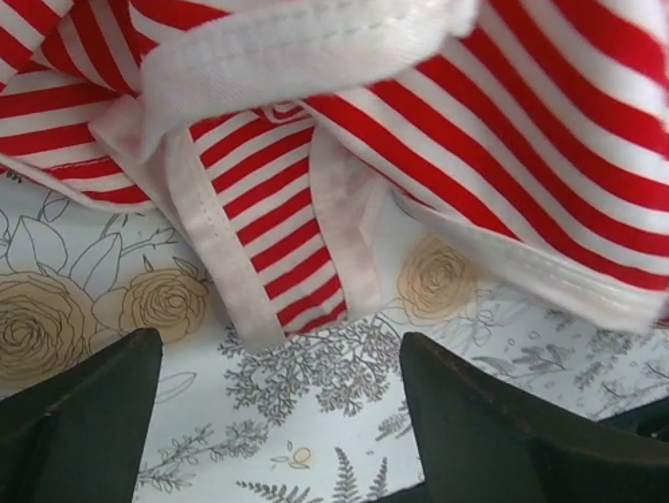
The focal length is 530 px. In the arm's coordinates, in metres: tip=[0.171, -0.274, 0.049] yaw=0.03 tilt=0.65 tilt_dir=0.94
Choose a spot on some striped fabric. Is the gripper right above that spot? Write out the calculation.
Striped fabric: at (558, 135)
Spot straight below the gripper: (267, 332)
Offset right in the picture: about 0.034 m
Offset up in the picture: about 0.061 m
Picture right, in the arm's axes = (cos(yaw), sin(yaw)) = (cos(0.03), sin(0.03)) = (1.000, 0.030)
Picture up, in the arm's axes = (-sin(yaw), cos(yaw)) = (-0.030, 1.000)
Move = offset right * picture right + offset up * picture up = 0.034 * (1.000, 0.030) + 0.061 * (-0.030, 1.000) = (0.032, 0.062) m
Target = tip + move = (0.171, -0.274) + (0.032, 0.062) = (0.203, -0.212) m
Length of the move = sqrt(0.032^2 + 0.062^2) = 0.070 m
Lined up (within 0.02 m)? 0.070 >= 0.02, so no
